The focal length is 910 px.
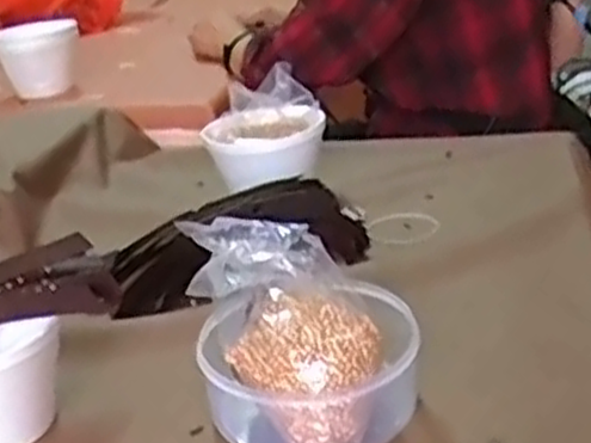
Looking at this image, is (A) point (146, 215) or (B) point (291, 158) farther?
(A) point (146, 215)

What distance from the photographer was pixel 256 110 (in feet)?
3.202

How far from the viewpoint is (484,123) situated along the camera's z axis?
4.502ft

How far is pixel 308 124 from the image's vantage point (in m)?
0.990

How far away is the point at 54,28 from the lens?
1370 mm

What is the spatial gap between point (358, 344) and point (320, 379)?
3.2cm

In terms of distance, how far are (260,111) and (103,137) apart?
297 mm

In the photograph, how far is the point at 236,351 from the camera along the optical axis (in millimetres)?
574

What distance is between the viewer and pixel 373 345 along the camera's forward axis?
0.564 meters

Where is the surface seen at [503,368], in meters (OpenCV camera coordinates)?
(0.149, 0.106, 0.666)

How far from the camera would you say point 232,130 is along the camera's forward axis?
0.989 m

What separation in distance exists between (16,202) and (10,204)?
0.014m

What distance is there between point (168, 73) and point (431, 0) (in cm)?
45.3

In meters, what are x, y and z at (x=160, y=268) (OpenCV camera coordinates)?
(-0.115, 0.040, 0.776)

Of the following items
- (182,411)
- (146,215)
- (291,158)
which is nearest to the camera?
(182,411)

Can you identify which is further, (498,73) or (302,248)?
(498,73)

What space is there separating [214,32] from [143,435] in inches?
38.88

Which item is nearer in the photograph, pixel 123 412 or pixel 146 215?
pixel 123 412

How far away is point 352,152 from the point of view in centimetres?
103.4

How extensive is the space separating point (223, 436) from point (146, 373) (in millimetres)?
100

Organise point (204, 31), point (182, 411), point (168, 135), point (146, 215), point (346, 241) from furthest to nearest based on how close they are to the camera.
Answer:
point (204, 31), point (168, 135), point (146, 215), point (346, 241), point (182, 411)

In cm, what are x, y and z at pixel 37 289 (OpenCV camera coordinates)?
(-17.3, 4.6, 60.6)

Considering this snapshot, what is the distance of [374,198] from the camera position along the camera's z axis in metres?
0.973
